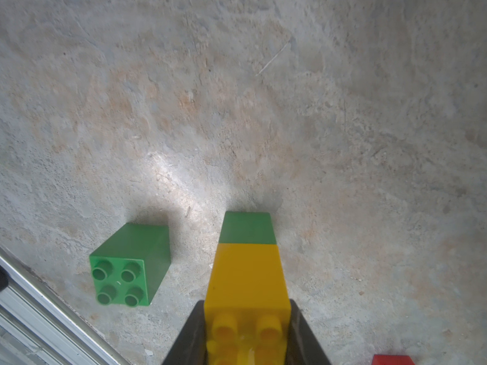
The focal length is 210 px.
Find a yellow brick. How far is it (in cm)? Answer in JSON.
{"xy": [247, 303], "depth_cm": 7.7}
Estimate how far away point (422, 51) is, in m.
0.119
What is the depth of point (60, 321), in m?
0.182
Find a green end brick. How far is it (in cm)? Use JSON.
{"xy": [129, 262], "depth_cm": 12.0}
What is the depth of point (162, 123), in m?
0.134
